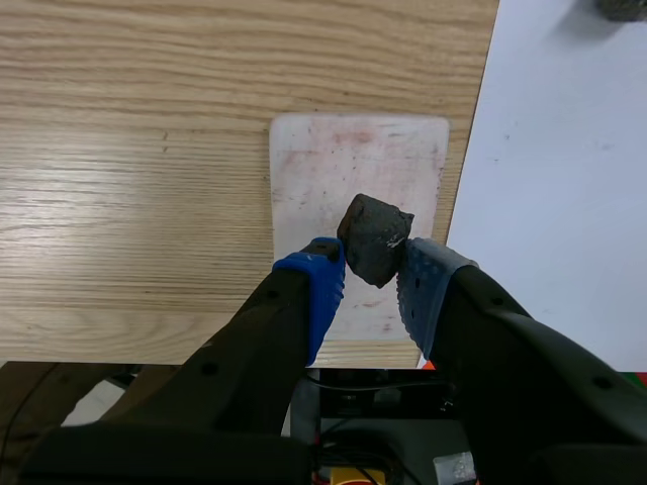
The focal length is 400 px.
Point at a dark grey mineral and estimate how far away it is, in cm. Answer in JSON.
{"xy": [375, 237], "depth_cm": 13.2}
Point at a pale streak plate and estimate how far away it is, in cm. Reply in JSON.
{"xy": [356, 188], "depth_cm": 14.2}
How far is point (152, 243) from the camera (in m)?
0.164
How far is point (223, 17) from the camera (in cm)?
12.4
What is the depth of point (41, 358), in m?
0.195
